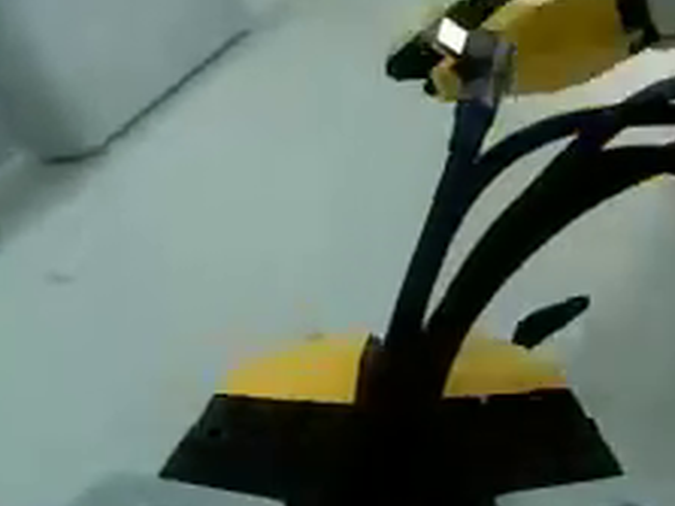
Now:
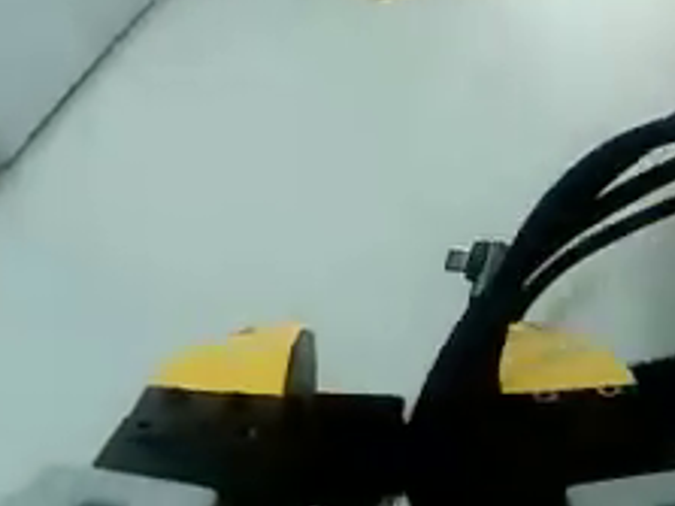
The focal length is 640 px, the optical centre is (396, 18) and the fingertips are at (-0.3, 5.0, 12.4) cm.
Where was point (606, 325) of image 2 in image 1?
[564, 344]
